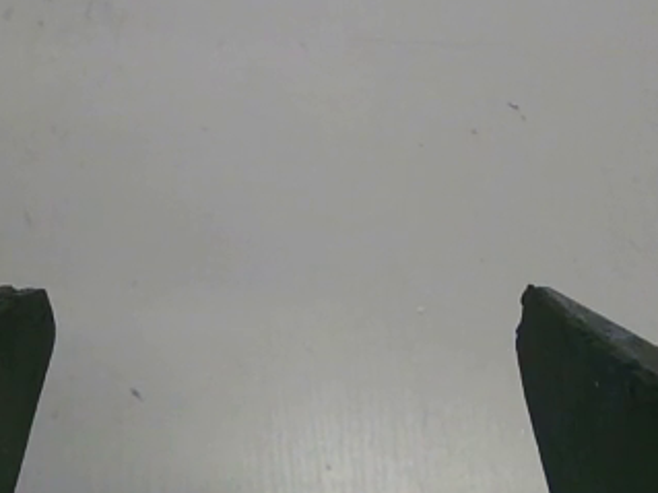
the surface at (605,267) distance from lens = 16 in
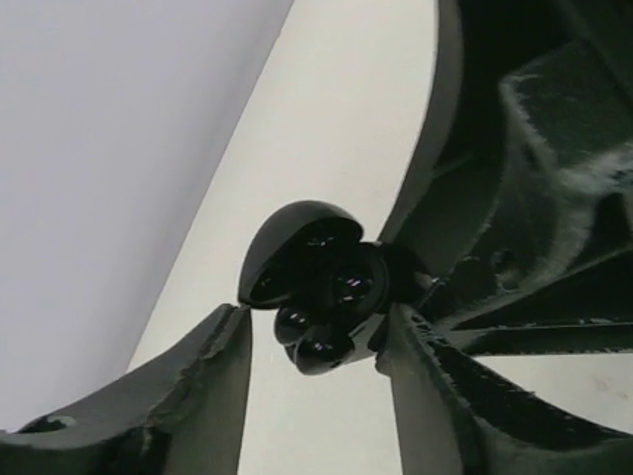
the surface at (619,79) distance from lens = 3 in
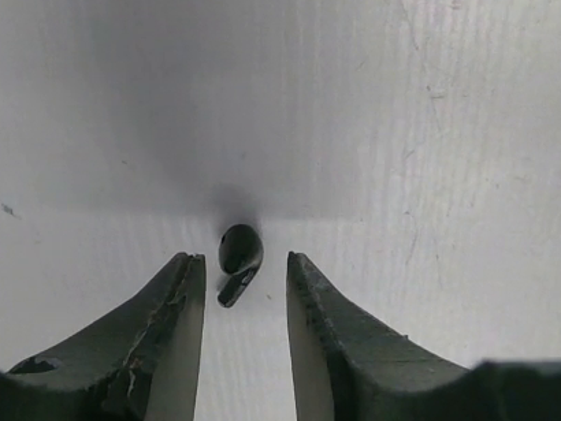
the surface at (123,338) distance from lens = 3 in
